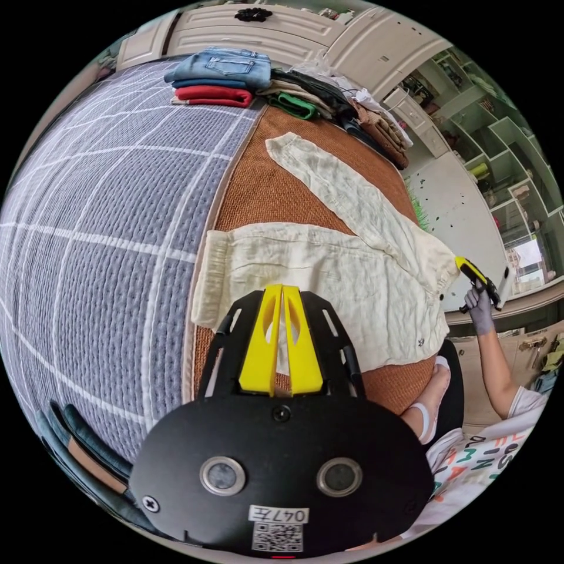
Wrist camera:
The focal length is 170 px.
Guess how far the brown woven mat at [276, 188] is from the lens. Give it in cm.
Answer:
Around 33 cm.
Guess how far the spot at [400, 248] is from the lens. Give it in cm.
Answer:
Around 46 cm.
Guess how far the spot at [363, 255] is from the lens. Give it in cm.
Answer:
Around 38 cm.
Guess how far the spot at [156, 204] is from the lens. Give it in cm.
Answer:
Around 22 cm.
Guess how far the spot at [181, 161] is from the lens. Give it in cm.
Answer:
Around 25 cm.
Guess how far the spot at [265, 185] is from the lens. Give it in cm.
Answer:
Around 32 cm.
